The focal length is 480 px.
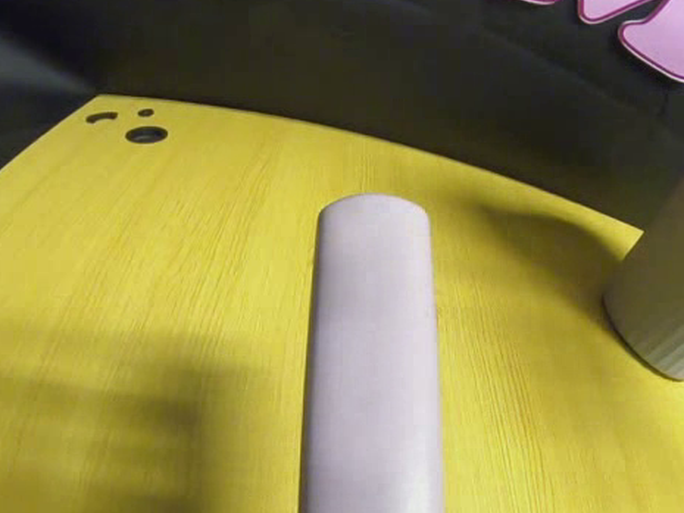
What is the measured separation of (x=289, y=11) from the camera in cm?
46.9

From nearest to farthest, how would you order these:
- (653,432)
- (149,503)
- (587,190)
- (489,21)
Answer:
(149,503), (653,432), (489,21), (587,190)

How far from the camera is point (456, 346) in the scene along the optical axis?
14.07 inches

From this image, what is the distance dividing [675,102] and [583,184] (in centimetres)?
20.3

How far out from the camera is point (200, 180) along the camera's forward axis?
0.469 m

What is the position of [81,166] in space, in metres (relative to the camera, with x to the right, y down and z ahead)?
(-0.285, -0.127, 0.460)

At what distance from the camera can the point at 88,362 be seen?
27.6cm

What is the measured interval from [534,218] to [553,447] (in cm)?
36.4

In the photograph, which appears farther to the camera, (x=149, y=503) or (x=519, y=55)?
(x=519, y=55)

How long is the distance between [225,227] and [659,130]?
1.750ft

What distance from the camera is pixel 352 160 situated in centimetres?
56.8

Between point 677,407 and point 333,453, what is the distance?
0.441 meters

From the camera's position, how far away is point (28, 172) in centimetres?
43.7

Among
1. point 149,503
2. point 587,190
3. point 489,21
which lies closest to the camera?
point 149,503

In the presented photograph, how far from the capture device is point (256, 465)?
0.244 meters

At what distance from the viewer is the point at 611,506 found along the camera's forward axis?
25.9 centimetres

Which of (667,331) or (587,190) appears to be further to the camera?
(587,190)

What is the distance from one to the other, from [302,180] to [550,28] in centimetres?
34.6

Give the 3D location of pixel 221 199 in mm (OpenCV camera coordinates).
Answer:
(-117, -67, 450)

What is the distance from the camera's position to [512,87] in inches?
20.10

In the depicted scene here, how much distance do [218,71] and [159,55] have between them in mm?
85

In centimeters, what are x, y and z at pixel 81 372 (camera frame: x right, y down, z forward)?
(-17.4, 7.8, 26.8)

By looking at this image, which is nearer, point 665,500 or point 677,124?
point 665,500
